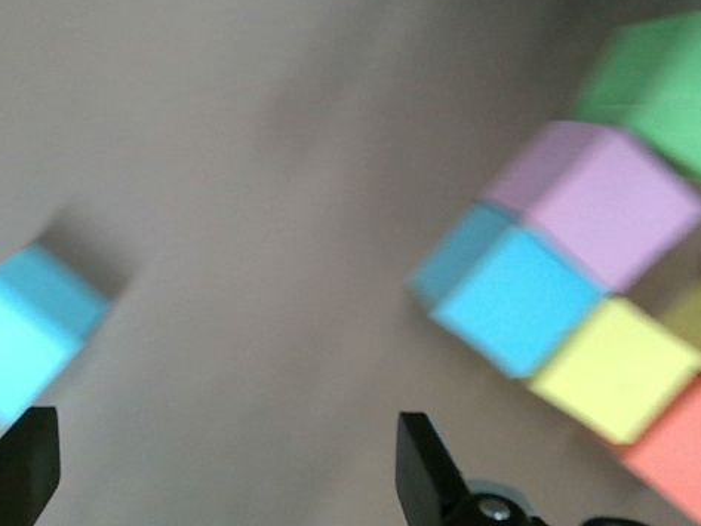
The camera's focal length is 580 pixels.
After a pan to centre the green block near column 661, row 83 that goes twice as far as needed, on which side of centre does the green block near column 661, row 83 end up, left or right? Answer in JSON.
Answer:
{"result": "left"}
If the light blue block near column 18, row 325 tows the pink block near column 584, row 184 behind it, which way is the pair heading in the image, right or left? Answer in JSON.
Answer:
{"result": "left"}
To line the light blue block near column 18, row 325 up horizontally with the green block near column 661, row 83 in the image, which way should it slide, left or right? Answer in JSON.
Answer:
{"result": "right"}
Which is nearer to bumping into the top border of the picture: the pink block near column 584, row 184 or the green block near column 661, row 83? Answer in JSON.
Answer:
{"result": "the green block"}
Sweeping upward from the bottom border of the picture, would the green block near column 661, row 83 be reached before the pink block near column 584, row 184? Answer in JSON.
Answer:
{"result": "no"}
